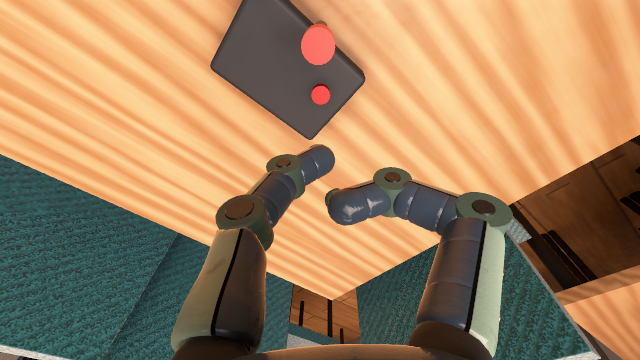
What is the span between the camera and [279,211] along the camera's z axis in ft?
0.23

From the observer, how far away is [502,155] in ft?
1.50

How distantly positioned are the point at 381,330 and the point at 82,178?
32.44 inches

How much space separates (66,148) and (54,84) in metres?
0.13

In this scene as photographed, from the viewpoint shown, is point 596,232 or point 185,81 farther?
point 596,232

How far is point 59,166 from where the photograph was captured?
49.9 cm

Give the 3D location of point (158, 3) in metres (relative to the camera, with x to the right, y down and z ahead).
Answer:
(-0.212, -0.232, 0.327)

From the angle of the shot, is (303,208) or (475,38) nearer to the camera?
(475,38)

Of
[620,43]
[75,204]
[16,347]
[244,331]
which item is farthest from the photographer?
[75,204]

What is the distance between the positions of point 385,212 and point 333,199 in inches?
0.61

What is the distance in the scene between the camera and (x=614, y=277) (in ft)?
2.57

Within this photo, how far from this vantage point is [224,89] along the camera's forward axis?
395 mm

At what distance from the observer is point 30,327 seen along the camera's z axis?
1.595 feet

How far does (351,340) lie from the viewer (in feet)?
9.69

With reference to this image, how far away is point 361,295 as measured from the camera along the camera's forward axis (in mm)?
846

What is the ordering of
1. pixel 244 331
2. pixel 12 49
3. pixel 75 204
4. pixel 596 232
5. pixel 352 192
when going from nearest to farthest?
pixel 244 331, pixel 352 192, pixel 12 49, pixel 75 204, pixel 596 232

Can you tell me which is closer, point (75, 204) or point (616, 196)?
point (75, 204)

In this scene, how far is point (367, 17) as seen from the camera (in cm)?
33.1

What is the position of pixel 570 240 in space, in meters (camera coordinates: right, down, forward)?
(1.761, 0.425, 1.752)

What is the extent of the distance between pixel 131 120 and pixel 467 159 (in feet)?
1.99

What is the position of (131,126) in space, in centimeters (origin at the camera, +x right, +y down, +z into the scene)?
(-33.3, -9.4, 44.0)

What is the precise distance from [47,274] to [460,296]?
0.82m

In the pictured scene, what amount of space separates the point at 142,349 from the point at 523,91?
38.64 inches
